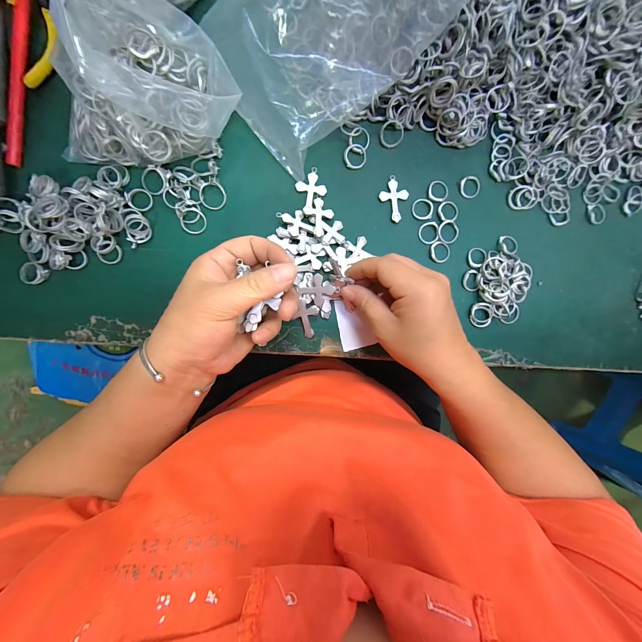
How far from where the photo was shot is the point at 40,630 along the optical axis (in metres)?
0.110

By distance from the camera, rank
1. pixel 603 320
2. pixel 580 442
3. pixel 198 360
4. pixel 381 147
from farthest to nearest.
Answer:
pixel 580 442 > pixel 603 320 > pixel 381 147 > pixel 198 360

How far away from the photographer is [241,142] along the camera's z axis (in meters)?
0.267

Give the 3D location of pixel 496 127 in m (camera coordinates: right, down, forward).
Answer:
(0.176, -0.194, 0.285)

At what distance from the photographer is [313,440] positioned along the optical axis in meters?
0.204

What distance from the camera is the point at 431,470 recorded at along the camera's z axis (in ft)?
0.655

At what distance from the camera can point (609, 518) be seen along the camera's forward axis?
0.696ft

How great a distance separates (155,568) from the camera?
0.412 ft

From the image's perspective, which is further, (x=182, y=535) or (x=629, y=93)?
(x=629, y=93)

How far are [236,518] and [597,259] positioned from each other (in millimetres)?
420

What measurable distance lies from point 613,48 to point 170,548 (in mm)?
495

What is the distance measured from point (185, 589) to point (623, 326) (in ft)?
1.485

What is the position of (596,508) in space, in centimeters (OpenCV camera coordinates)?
(21.3, 14.5, 22.0)

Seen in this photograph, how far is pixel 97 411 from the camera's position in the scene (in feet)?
0.668

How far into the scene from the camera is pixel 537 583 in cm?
14.7

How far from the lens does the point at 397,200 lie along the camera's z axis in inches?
11.06

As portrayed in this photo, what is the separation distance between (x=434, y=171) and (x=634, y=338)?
0.290m

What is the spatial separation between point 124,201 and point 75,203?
3.8cm

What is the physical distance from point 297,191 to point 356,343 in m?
0.157

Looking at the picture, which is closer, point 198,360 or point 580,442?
point 198,360

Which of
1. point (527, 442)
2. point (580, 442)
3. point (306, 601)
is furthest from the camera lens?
point (580, 442)

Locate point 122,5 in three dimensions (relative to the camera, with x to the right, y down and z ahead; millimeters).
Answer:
(-128, -203, 183)

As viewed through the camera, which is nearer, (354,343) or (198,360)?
(198,360)
